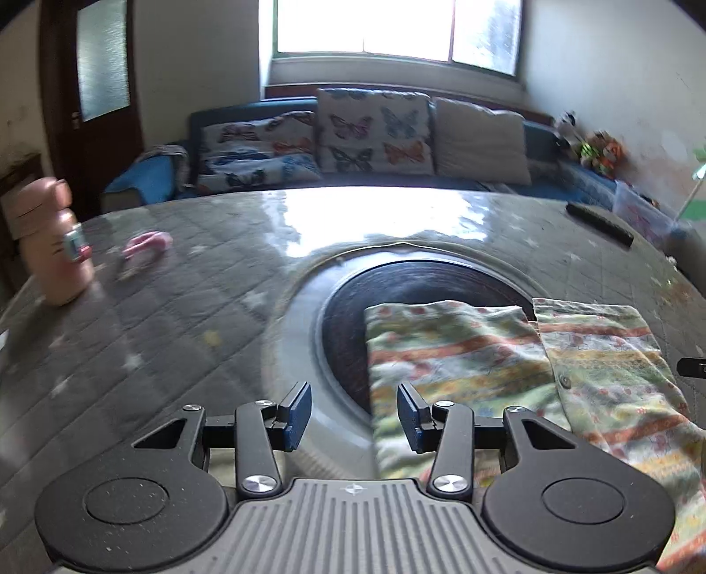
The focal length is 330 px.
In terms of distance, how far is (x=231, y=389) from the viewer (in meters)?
0.226

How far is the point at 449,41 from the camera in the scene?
1.919m

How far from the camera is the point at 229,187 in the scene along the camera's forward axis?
1340 millimetres

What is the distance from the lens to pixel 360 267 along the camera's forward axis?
35.4 centimetres

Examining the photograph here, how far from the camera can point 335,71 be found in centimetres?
192.8

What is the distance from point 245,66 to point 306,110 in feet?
1.592

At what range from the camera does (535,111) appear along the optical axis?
183.3cm

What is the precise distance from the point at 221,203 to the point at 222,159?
117.2cm

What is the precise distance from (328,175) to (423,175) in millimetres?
505

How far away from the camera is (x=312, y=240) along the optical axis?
390 mm

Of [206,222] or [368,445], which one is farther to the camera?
[206,222]

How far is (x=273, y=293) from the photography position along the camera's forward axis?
0.312m

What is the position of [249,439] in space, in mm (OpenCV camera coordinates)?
(-28, 34, 78)

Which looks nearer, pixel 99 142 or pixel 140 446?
pixel 140 446

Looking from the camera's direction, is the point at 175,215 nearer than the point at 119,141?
Yes

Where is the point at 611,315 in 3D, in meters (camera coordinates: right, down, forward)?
(0.294, 0.007, 0.292)

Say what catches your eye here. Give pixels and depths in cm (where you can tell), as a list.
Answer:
- blue sofa carrying butterfly-print cushions (375, 132): 150.7 cm
- plain cream cushion (478, 141): 157.0 cm
- bright window (397, 26)
- frosted pane (99, 74)

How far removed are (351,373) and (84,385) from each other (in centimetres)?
24.1
